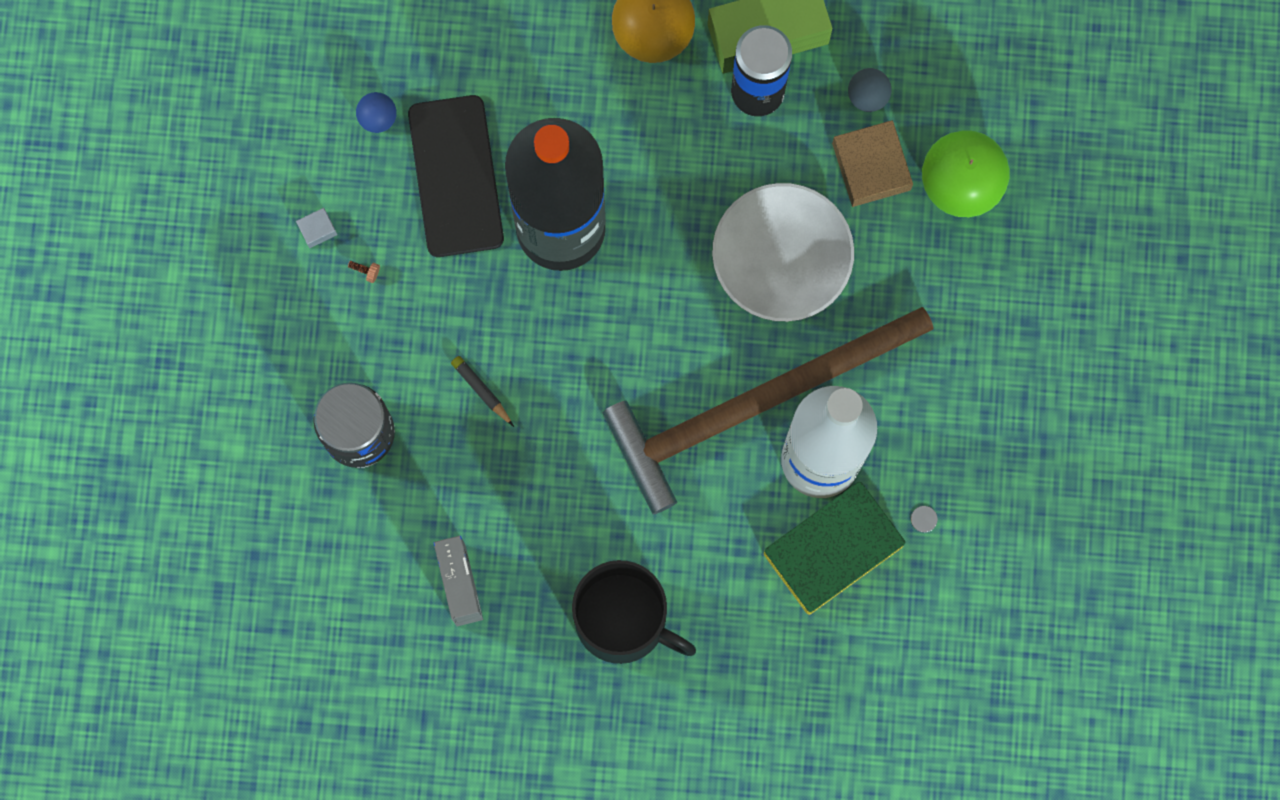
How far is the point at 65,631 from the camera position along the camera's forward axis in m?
2.552

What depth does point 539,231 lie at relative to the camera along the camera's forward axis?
2.467 metres

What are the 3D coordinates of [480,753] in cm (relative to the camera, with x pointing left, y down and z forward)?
(15.1, 33.5, 253.3)

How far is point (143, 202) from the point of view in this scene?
262.6 cm

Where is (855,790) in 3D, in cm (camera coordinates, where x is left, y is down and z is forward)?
(-20.4, 36.9, 252.8)

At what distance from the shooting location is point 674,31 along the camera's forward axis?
2589 millimetres

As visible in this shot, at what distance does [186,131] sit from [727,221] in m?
0.542

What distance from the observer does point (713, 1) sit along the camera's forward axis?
2664 mm

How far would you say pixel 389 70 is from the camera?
2650mm

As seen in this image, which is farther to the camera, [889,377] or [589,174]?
[889,377]

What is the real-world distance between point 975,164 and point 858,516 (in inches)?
13.95

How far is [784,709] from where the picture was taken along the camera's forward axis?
8.338 ft

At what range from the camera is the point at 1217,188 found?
2632mm

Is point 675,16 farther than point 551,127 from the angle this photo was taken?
Yes

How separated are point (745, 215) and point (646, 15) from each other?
0.709ft

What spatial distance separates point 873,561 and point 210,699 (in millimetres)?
643
